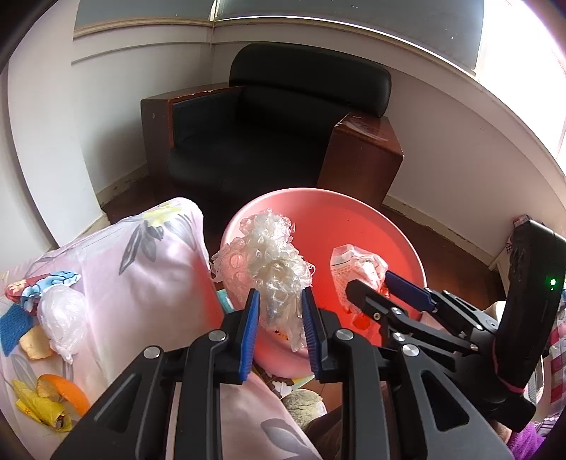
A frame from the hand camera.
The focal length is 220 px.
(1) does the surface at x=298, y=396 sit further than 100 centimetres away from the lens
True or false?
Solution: False.
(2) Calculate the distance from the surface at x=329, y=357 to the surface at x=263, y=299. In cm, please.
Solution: 5.8 centimetres.
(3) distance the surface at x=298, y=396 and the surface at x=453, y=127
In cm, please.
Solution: 135.4 centimetres.
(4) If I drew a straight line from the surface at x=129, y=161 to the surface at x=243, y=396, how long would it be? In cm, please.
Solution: 132.2 centimetres.
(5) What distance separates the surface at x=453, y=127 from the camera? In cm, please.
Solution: 76.0 centimetres.
